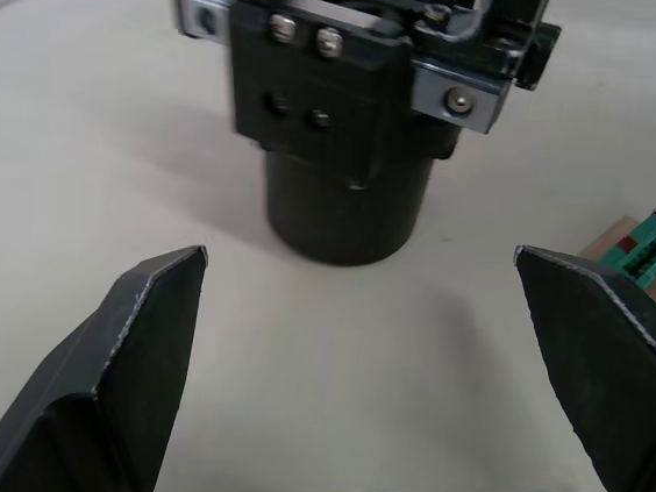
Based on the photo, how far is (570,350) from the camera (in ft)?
0.262

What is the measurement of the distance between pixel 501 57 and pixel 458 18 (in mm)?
12

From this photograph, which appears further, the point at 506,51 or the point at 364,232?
the point at 364,232

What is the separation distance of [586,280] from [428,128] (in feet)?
0.148

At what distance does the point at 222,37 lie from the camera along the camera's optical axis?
0.317 feet

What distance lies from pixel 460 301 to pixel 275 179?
5.9 centimetres

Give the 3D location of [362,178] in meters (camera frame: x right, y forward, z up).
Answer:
(0.007, 0.097, 0.014)

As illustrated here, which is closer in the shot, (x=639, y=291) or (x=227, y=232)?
(x=639, y=291)

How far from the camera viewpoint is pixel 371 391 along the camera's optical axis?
105 mm

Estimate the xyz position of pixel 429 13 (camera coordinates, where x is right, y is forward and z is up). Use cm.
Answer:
(2.0, 8.8, 4.6)

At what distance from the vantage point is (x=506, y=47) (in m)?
0.082

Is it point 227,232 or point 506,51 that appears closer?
point 506,51

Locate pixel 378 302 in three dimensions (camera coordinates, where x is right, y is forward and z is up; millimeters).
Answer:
(13, 122, -15)

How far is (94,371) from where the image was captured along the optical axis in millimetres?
59

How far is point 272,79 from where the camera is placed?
3.64 inches

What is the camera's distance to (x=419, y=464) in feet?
0.307

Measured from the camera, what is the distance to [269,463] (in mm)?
90

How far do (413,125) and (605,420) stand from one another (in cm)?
6.4

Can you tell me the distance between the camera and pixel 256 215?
14.3 cm

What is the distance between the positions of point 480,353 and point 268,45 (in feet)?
0.276

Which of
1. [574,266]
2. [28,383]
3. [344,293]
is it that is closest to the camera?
[28,383]

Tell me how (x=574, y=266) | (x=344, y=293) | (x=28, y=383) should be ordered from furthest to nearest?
(x=344, y=293), (x=574, y=266), (x=28, y=383)

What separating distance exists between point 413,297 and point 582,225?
6.7 cm
